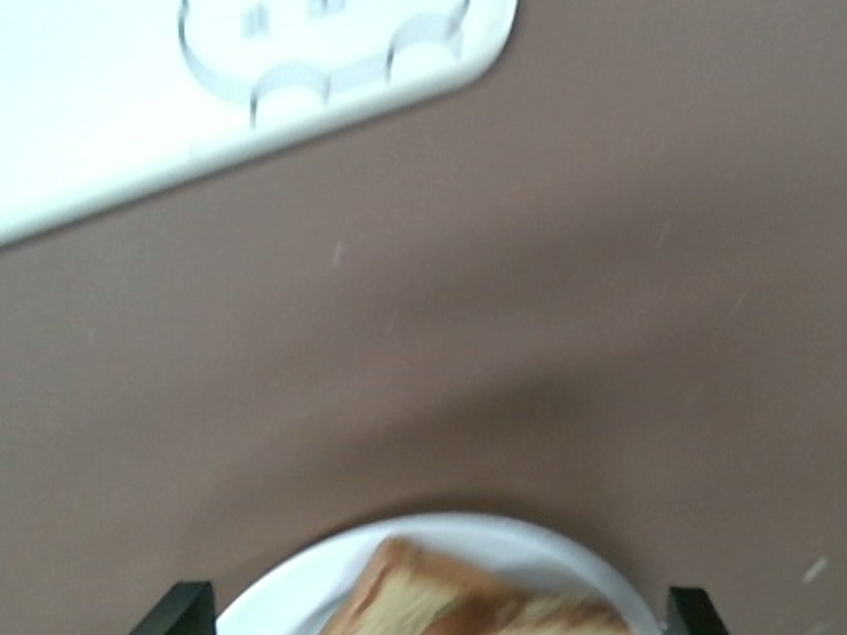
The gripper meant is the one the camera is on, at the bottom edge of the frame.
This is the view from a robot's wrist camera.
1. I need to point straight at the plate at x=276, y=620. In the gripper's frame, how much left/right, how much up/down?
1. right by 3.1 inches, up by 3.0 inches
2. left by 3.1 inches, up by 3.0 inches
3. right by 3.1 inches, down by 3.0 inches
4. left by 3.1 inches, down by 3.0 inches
4
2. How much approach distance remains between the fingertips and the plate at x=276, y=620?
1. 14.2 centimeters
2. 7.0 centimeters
1
